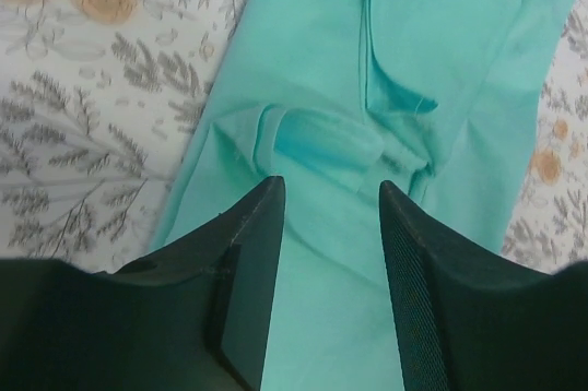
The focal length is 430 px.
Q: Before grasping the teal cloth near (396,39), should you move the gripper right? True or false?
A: True.
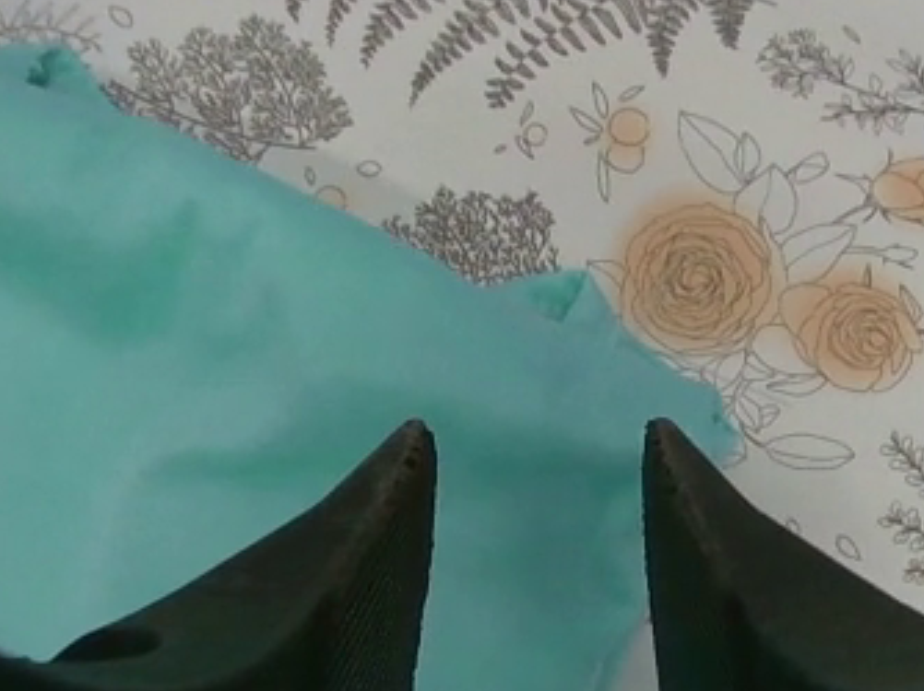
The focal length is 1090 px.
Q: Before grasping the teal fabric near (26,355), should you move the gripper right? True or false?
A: False.
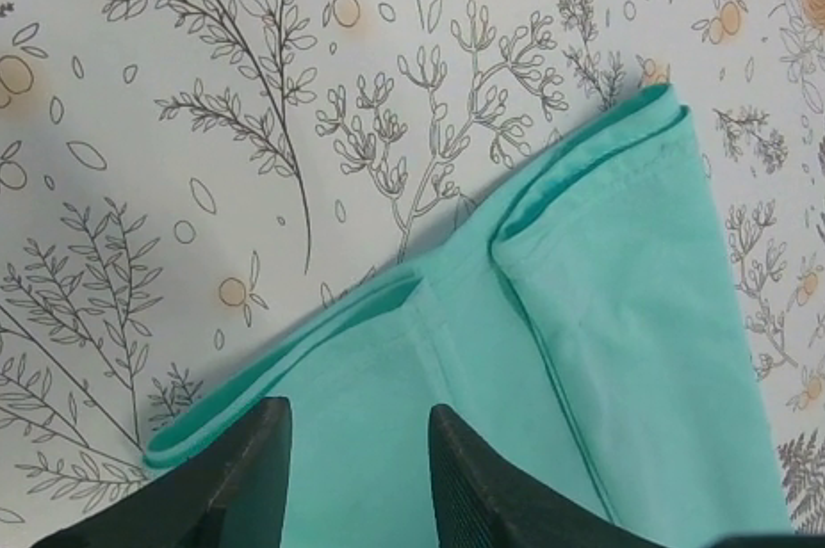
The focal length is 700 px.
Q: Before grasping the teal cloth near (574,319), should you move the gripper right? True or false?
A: True.
